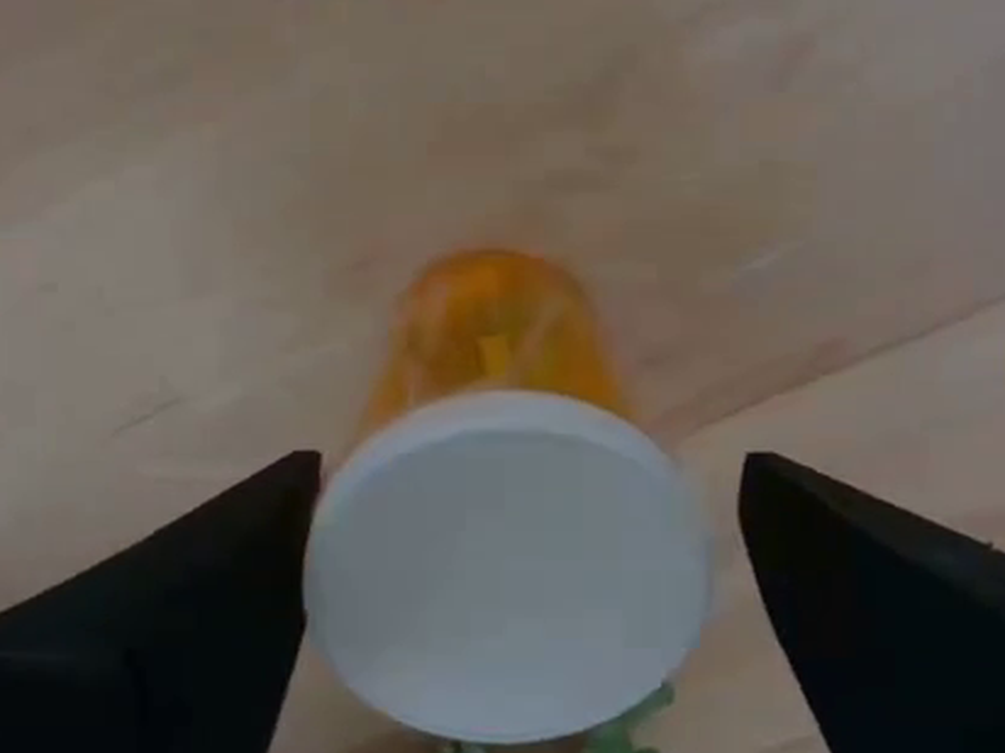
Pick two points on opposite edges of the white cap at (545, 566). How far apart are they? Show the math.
True size ≈ 4.2 cm
Edge pixels: (306, 566), (708, 566)
Apparent size = 708 − 306 = 402 px
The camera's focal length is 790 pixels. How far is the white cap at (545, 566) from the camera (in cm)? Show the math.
Depth = focal length × true size / apparent size = 790 × 4.2 / 402 = 8.3 cm
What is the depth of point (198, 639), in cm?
6.7
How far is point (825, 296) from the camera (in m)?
0.148
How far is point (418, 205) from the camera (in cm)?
14.0
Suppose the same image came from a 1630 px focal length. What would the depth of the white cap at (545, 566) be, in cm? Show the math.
Depth = focal length × true size / apparent size = 1630 × 4.2 / 402 = 17.0 cm
